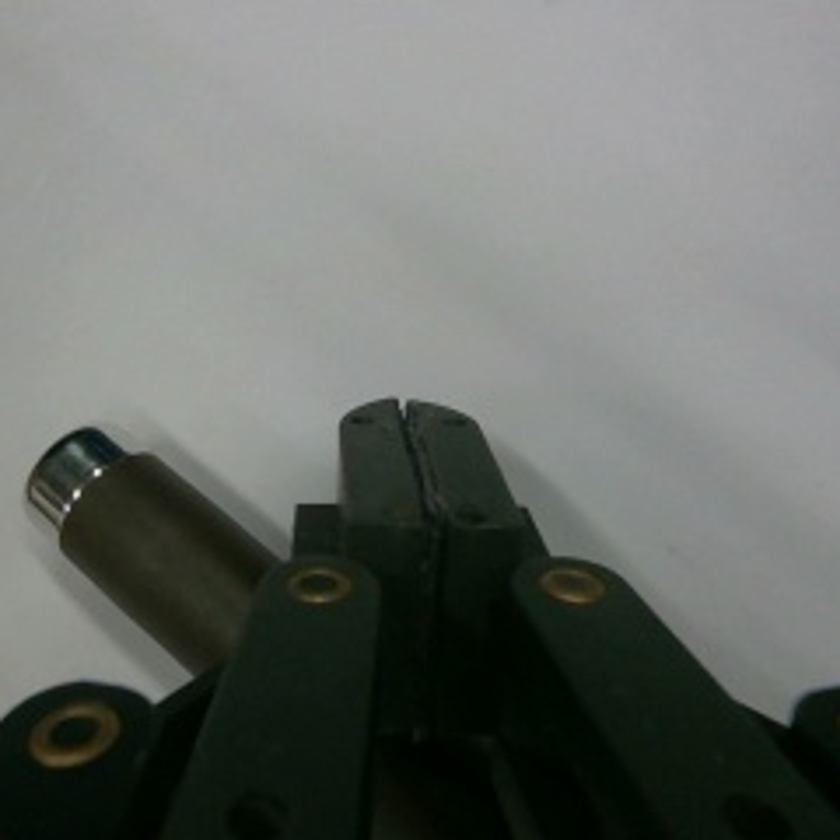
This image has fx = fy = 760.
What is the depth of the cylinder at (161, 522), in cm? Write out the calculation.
Physical span ~ 1.6 cm
Edges: (106, 592), (193, 483)
Apparent span = sqrt((193 - 106)**2 + (592 - 483)**2) = 139 px
Distance = focal length * physical span / apparent span = 760 * 1.6 / 139 = 8.7 cm
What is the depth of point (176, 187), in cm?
14.4
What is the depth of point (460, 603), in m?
0.072
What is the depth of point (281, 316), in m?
0.129
